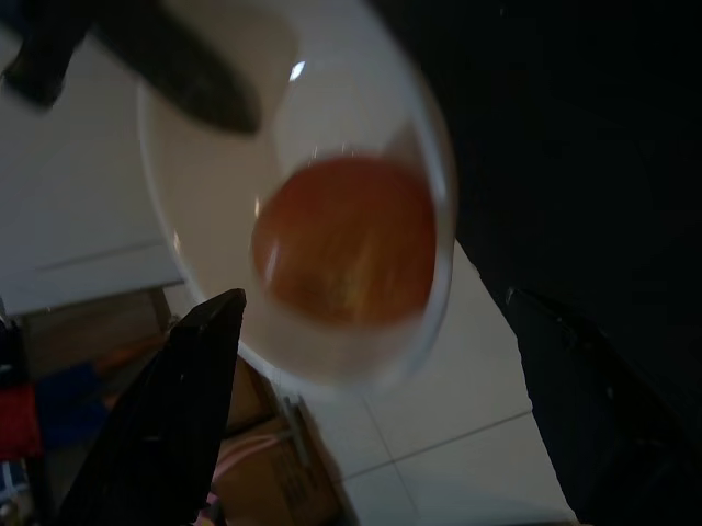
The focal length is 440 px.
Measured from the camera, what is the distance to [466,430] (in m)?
1.04

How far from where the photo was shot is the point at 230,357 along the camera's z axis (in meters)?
0.10

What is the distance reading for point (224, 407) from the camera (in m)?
0.09

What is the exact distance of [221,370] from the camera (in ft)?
0.29

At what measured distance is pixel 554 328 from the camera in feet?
0.28

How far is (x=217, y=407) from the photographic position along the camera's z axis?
0.09m

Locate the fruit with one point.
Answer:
(346, 241)

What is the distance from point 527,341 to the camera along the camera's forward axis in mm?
97

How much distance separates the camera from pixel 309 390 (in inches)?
8.16

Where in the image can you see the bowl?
(207, 209)
